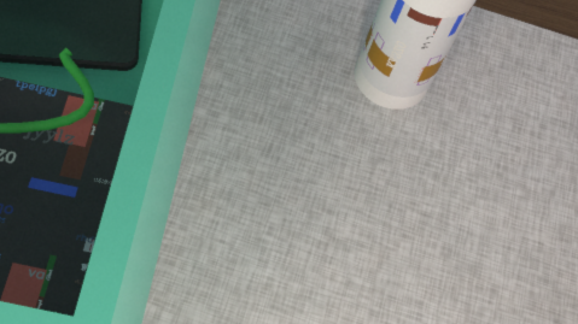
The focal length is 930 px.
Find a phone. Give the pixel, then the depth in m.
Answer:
[42, 17], 0.623 m

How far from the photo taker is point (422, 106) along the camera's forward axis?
2.148ft

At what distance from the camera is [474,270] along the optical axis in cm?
59.7

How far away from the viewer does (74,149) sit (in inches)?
20.39

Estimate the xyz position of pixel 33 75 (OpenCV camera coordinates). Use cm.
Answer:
(-16.9, -5.7, 60.9)

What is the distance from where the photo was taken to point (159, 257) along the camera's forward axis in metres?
0.563

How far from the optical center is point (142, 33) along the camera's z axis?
64.1cm

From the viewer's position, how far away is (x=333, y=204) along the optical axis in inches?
23.74

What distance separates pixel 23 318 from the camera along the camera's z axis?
1.004 ft

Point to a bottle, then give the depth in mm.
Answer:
(427, 0), 553 mm

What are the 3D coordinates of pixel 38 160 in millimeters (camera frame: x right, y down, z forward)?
(-139, -1, 511)

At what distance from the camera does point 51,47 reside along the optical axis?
612 mm
